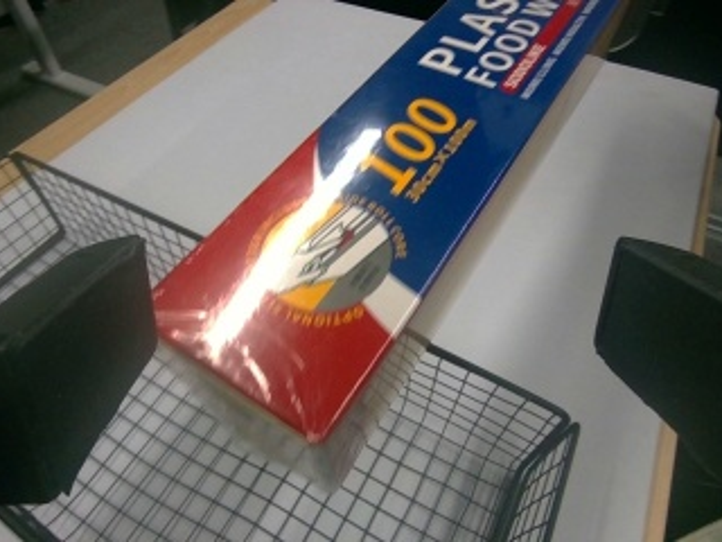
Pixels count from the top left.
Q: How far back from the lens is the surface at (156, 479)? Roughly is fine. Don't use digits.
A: two hundred fifty-nine millimetres
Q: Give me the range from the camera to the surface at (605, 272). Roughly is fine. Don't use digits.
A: three hundred fifty-six millimetres
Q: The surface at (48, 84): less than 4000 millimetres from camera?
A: yes
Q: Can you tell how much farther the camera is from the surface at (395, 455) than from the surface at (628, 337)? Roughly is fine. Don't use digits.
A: one hundred eighty-five millimetres
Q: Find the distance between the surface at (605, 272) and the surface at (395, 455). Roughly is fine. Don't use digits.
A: two hundred four millimetres
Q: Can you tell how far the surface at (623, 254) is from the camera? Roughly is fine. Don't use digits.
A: eighty-six millimetres
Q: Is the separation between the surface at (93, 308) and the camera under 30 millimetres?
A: no
